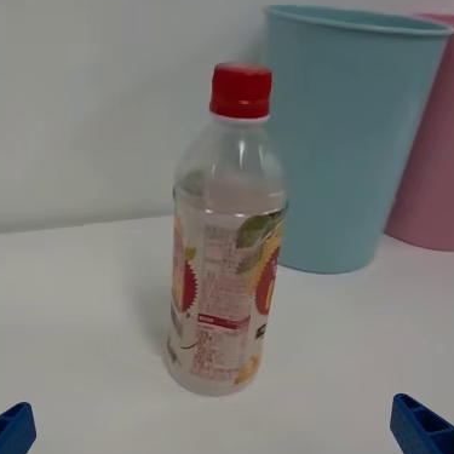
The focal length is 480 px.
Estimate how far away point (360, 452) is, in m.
0.29
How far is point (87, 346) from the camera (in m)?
0.36
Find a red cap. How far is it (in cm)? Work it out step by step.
Pixel: (240, 91)
Edges: (211, 90), (269, 94)
Apparent size = √((269 - 211)² + (94 - 90)²) = 58 px
True size ≈ 3.0 cm
Distance from the camera = focal length × true size / apparent size = 480 × 3.0 / 58 = 24.8 cm
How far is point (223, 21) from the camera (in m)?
0.46
